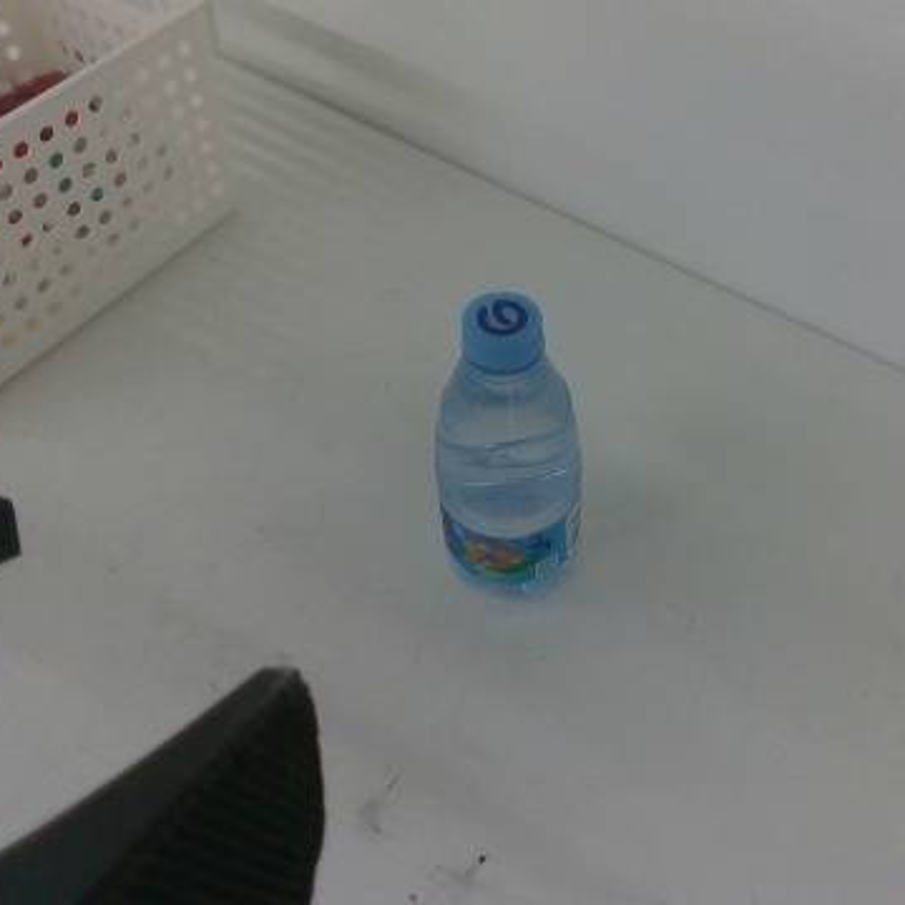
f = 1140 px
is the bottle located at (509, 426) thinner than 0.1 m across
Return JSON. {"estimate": true}
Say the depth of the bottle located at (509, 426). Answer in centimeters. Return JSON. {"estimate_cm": 46}
